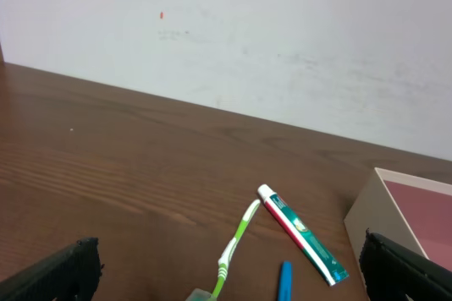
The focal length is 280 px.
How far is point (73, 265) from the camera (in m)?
0.080
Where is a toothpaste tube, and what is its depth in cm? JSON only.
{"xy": [329, 267], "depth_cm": 29.2}
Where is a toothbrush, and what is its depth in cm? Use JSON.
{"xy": [224, 261], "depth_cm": 27.7}
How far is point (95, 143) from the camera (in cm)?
42.1
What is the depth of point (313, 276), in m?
0.291
